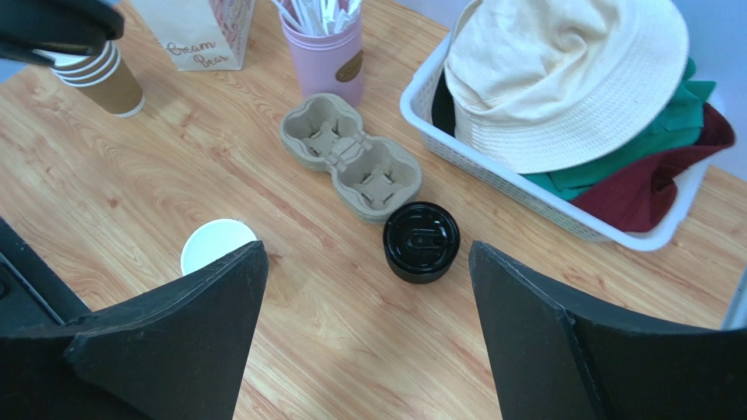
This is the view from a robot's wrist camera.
Input: Turning the image 90 degrees clockwise, in which half would the white basket at [486, 170] land, bottom or top?
Output: bottom
Input: In the camera's view, which direction should the gripper travel to get farther from the black lid at [421, 229], right or left?
Output: left
Input: If someone wants to set a spoon beside the black lid at [421, 229] on the same side as the gripper, which side, left or right, in the camera's view should they use?
Output: left
Input: To spot the white basket at [486, 170] near the end of an edge-to-edge sweep of the photo, should the sweep begin at the right or left edge?
Output: left
